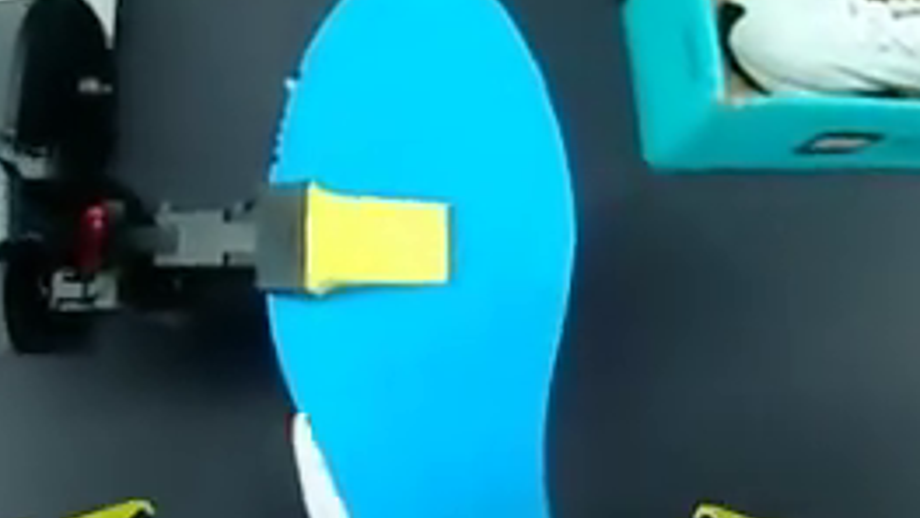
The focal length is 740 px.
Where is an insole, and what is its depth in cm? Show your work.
Location: (435, 379)
Opposite edges: (282, 368), (555, 366)
Size in pixels = √((555 - 282)² + (368 - 366)²) = 273 px
Physical size ≈ 7.7 cm
Distance from the camera = focal length · physical size / size in pixels = 740 · 7.7 / 273 = 20.9 cm
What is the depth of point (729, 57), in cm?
52.4
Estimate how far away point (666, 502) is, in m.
0.50
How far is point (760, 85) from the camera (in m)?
0.51
